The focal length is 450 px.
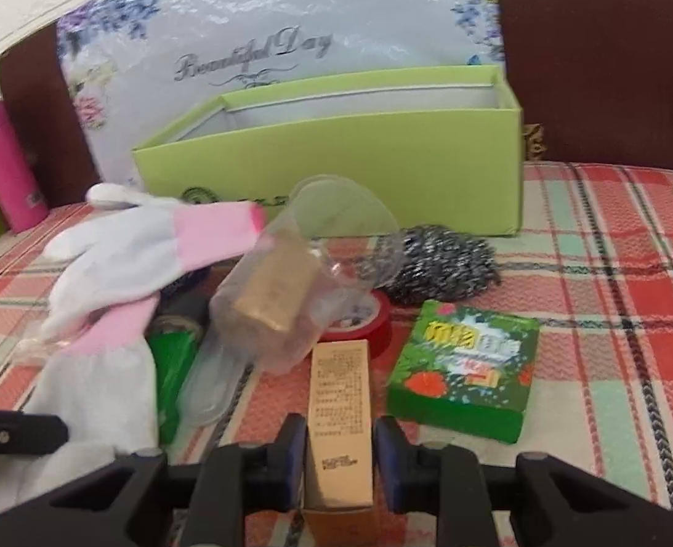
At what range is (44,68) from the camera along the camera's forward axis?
467mm

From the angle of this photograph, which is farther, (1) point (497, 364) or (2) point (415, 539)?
(1) point (497, 364)

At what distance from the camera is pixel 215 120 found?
1.424ft

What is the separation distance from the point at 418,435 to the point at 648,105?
39.1 cm

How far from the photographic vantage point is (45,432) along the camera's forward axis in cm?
17.1

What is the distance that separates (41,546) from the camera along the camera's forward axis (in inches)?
1.85

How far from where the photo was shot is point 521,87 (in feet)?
1.243

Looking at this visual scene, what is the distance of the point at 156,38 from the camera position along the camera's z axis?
0.421 m

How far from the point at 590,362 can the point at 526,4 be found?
1.048 feet

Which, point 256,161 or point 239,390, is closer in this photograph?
point 239,390

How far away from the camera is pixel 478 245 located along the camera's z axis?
0.248m

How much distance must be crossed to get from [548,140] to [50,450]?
460 millimetres

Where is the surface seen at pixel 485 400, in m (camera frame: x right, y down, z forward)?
(0.060, 0.050, 0.172)

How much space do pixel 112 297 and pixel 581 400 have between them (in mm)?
257

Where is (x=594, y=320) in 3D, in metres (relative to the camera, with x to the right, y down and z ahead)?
(0.142, 0.023, 0.224)

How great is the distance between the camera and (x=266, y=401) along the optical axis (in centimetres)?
21.4

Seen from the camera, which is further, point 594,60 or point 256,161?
point 594,60
